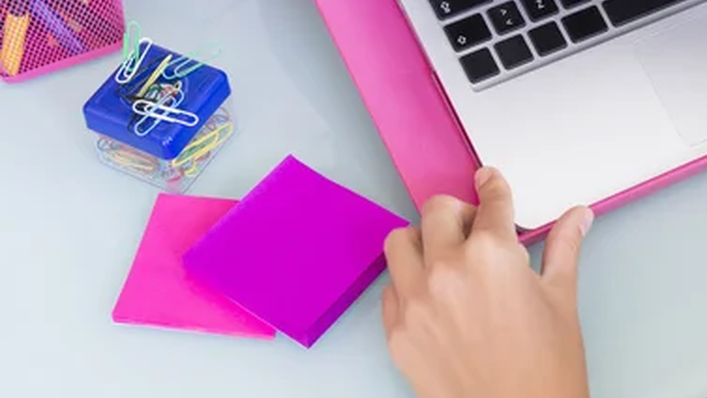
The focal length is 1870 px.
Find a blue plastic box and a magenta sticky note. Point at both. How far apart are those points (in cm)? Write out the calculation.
Blue plastic box: at (162, 134), depth ~ 94.1 cm
Magenta sticky note: at (295, 250), depth ~ 92.5 cm
Difference in the image plane ~ 9.0 cm
Depth difference = 94.1 - 92.5 = 1.6 cm
Straight-line distance = sqrt(difference in the image plane**2 + depth difference**2) = sqrt(9.0**2 + 1.6**2) = 9.1 cm
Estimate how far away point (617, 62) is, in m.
0.98
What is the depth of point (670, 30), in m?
0.99
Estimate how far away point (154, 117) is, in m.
0.95
